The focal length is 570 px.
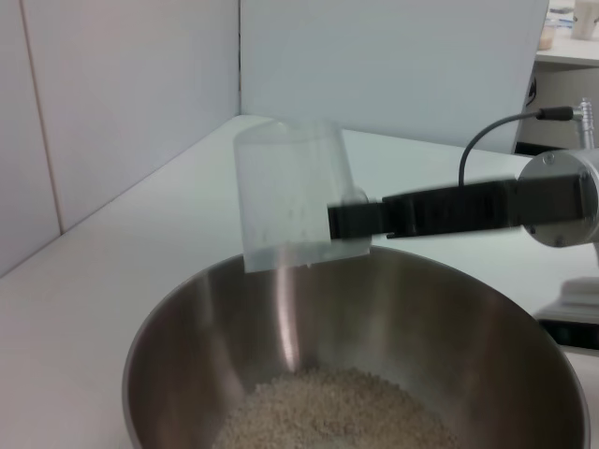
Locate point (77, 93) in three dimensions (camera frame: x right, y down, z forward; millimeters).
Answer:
(-193, -120, 515)

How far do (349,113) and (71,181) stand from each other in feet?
1.369

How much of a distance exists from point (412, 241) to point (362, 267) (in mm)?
186

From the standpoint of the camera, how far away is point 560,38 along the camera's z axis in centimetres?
165.7

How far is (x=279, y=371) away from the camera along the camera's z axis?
0.384 meters

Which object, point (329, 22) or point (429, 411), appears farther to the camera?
point (329, 22)

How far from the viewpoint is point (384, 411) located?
0.365 m

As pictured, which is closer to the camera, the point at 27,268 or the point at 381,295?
the point at 381,295

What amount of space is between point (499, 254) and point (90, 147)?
0.404 metres

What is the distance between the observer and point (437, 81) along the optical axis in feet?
2.484

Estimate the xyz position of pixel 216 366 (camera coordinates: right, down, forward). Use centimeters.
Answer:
(-4.7, 8.6, 35.2)

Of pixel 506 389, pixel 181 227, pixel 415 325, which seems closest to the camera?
pixel 506 389

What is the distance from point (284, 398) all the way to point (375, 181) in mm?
365

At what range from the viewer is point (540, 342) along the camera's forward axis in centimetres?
31.2

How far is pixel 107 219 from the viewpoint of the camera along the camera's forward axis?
0.571 m

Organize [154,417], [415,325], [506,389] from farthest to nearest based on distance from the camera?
[415,325] > [506,389] > [154,417]

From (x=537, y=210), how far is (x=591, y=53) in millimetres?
1436

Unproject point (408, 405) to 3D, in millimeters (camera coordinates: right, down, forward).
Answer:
(74, 115, 368)

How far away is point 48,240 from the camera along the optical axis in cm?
52.5

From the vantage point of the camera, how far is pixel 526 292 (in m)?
0.492

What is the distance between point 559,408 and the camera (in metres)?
0.285

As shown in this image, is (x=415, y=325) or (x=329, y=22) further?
(x=329, y=22)

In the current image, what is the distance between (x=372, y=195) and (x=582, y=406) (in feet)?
1.299
